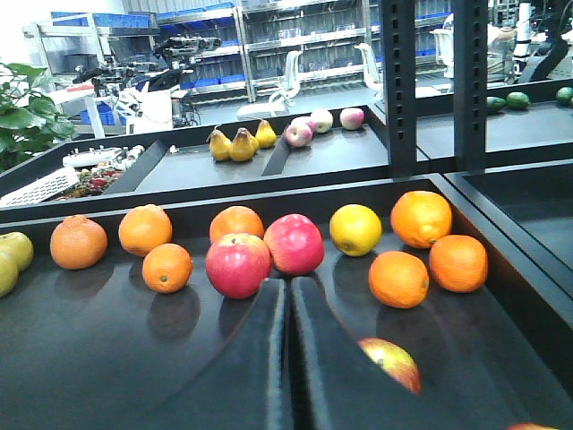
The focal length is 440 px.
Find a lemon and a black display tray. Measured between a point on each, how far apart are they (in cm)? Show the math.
Lemon: at (354, 224), depth ≈ 69.4 cm
Black display tray: at (525, 199), depth ≈ 82.8 cm
Offset in the image plane ≈ 34.1 cm
Depth offset = 82.8 - 69.4 = 13.4 cm
Total distance = √(offset in the image plane² + depth offset²) = √(34.1² + 13.4²) = 36.6 cm
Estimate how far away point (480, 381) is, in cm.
45.6
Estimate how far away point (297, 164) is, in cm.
127.9
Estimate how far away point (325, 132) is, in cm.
158.3
